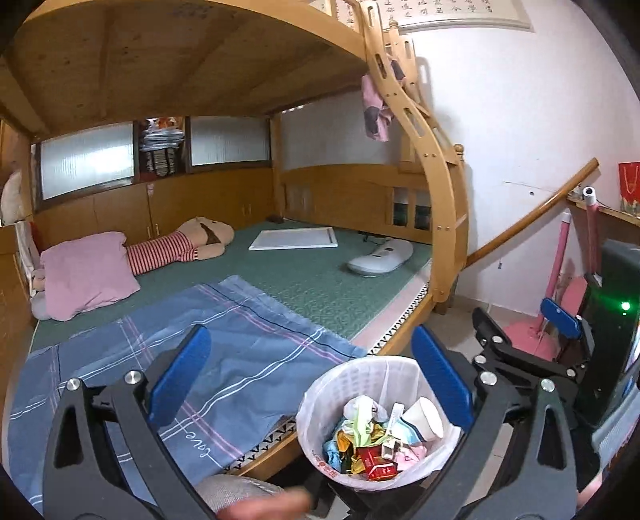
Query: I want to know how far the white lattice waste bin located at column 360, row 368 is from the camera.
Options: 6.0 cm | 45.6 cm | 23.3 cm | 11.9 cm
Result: 45.6 cm
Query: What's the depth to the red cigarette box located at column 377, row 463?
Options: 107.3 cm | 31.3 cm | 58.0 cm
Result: 31.3 cm
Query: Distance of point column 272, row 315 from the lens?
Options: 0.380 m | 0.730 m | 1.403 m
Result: 0.730 m
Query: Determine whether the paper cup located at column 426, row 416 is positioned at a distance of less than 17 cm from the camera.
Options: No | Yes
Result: No
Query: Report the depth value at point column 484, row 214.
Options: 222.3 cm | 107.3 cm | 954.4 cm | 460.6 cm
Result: 107.3 cm
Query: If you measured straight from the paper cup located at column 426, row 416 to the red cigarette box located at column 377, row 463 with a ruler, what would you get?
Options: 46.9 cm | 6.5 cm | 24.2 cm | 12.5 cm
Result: 12.5 cm
